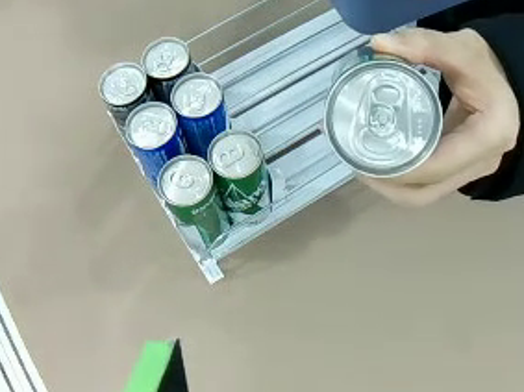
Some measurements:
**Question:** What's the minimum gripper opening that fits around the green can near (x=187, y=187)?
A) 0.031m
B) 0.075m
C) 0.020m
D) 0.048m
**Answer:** D) 0.048m

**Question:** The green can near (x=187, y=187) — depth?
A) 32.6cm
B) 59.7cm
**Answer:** B) 59.7cm

